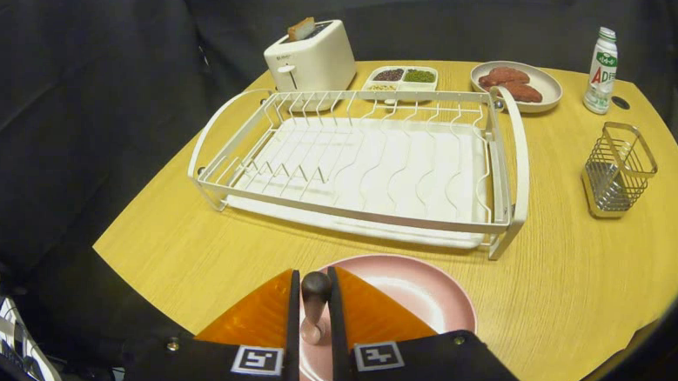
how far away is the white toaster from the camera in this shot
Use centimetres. 45.3 cm
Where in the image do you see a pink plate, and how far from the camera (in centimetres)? (417, 292), 25.4 cm
